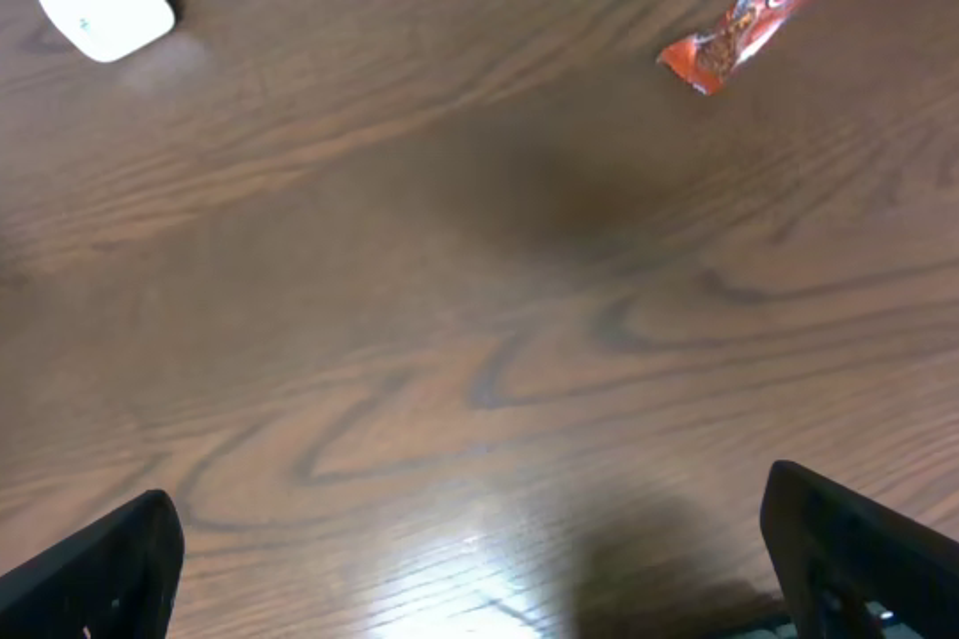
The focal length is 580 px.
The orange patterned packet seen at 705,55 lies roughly 16.1 in from the fingertips.
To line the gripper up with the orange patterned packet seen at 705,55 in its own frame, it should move 6.8 in to the right and 2.8 in up.
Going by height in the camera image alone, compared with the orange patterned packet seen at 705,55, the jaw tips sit lower.
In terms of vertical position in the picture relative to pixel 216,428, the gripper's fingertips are further down.
